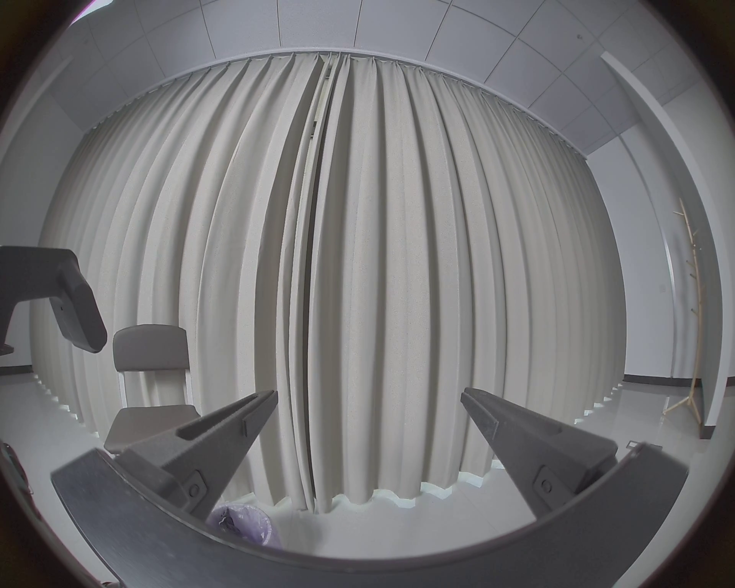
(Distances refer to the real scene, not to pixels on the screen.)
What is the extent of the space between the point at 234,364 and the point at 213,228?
0.540 metres

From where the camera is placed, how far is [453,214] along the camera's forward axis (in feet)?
2.672

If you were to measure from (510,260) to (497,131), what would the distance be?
3.461ft

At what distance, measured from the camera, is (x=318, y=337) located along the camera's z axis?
0.660 m

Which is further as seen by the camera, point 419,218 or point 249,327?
point 419,218

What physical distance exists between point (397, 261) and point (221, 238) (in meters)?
0.717

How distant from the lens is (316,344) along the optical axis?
2.122ft

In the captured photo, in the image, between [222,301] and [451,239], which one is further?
[451,239]

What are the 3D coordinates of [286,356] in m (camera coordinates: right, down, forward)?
(-0.275, 0.212, 0.628)

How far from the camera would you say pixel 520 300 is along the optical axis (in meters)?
0.835

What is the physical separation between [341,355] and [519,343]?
85.6 centimetres

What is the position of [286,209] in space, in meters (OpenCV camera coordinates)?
(-0.310, -0.331, 0.699)

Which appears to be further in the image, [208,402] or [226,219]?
[226,219]

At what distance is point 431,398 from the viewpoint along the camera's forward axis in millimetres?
720

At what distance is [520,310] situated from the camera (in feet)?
2.723

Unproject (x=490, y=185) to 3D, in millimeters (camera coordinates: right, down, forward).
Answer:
(690, -607, 909)

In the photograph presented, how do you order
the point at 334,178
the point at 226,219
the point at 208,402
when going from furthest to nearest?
the point at 334,178 → the point at 226,219 → the point at 208,402

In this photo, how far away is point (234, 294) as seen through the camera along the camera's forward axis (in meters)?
0.694

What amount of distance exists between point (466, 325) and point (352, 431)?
62.7 centimetres

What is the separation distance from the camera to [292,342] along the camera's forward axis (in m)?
0.626

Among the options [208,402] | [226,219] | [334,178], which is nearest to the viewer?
[208,402]

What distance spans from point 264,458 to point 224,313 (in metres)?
0.591

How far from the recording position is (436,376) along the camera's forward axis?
74.2 centimetres
